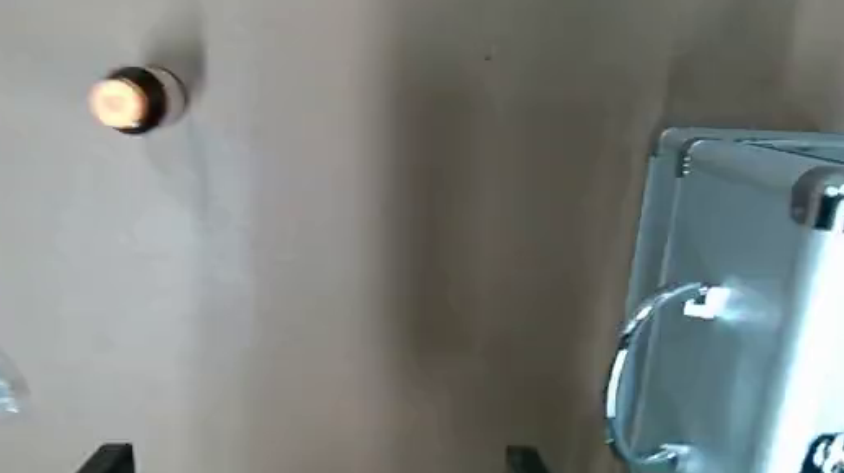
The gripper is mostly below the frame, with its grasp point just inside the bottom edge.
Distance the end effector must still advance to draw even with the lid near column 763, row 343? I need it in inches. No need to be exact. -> 6
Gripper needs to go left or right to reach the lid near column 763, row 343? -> right
